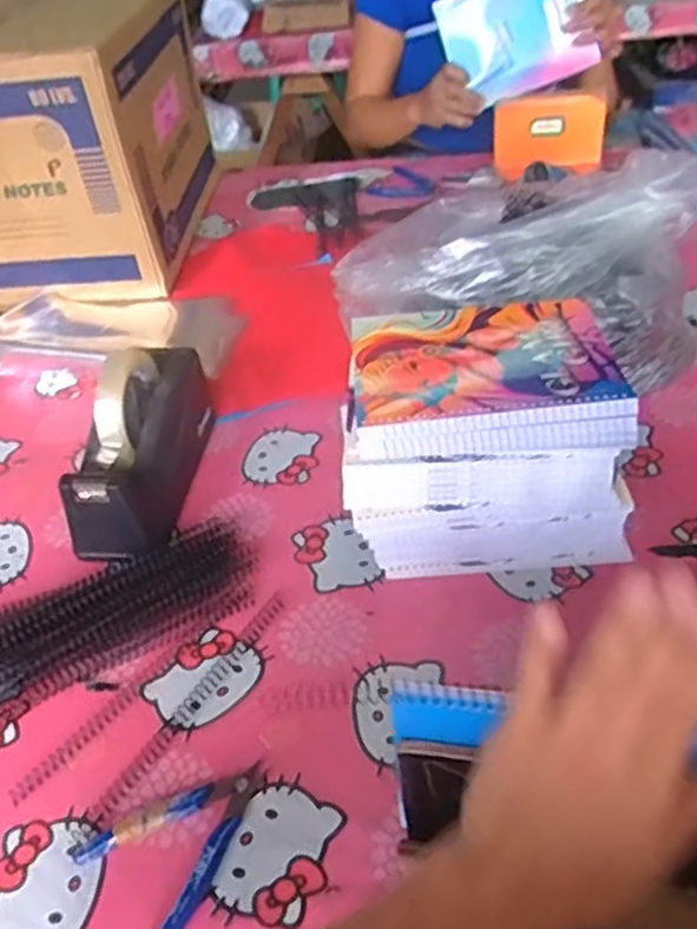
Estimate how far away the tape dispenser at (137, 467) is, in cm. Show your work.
Edge pixels: (177, 347), (95, 561)
Actual size ~ 20.5 cm
Apparent size = sqrt((177 - 95)**2 + (561 - 347)**2) = 229 px
Focal length ~ 770 px
Depth = focal length * actual size / apparent size = 770 * 20.5 / 229 = 68.9 cm
